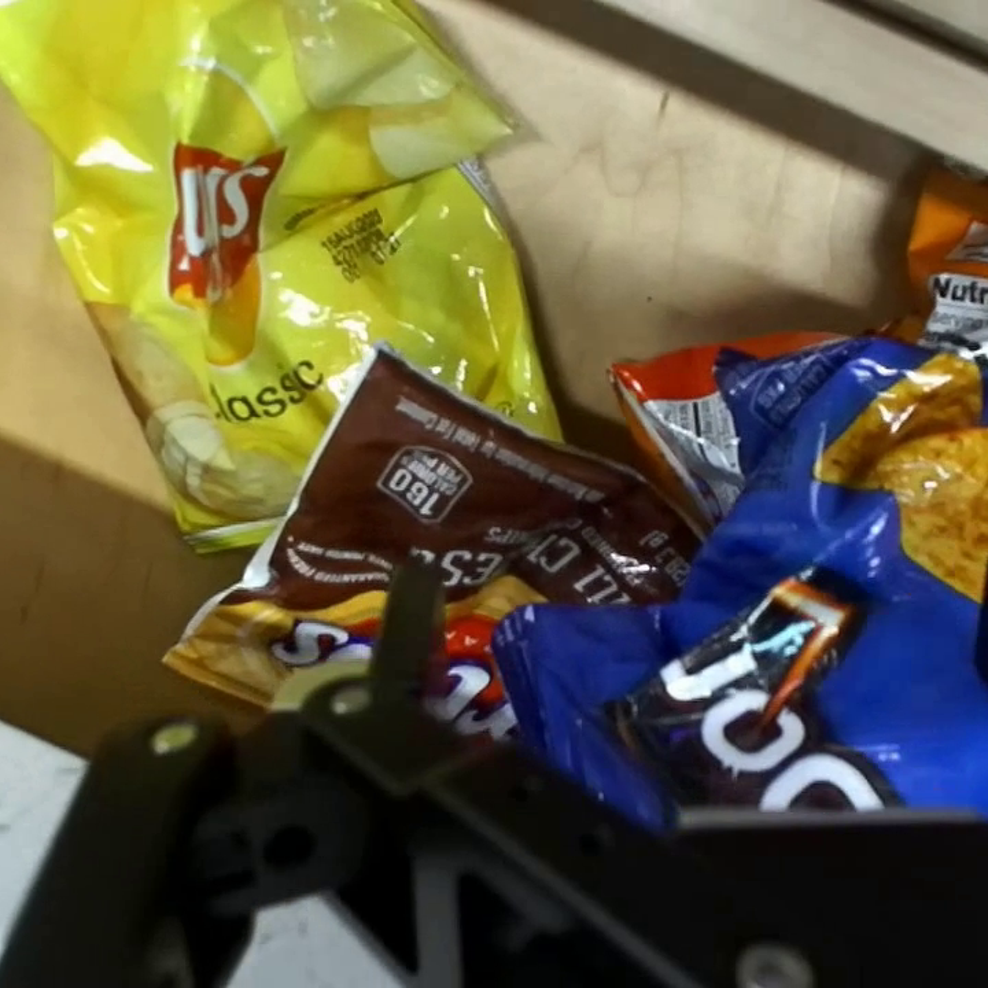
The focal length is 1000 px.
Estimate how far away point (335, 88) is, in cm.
21.2
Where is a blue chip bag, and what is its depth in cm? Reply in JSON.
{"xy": [781, 695], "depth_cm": 16.3}
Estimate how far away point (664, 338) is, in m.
0.249
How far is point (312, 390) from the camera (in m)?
0.225
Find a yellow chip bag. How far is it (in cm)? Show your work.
Location: (269, 128)
Edges: (81, 294), (497, 106)
Size in the image = √((497 - 81)² + (294 - 106)²) = 457 px
Real size ≈ 10.5 cm
Distance = focal length × real size / size in the image = 1000 × 10.5 / 457 = 23.0 cm
